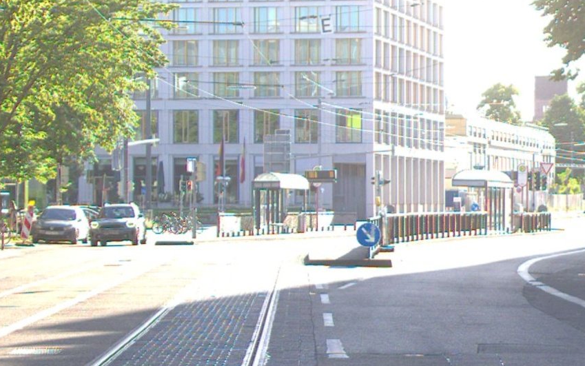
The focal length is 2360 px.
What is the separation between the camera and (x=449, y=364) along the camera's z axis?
2192cm

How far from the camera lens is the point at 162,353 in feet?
75.5

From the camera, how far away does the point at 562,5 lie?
163 feet

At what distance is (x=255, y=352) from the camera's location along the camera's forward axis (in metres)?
23.3

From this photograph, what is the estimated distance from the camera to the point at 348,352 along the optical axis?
2350 centimetres

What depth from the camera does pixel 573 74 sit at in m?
59.7

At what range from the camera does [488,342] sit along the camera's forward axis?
2555cm
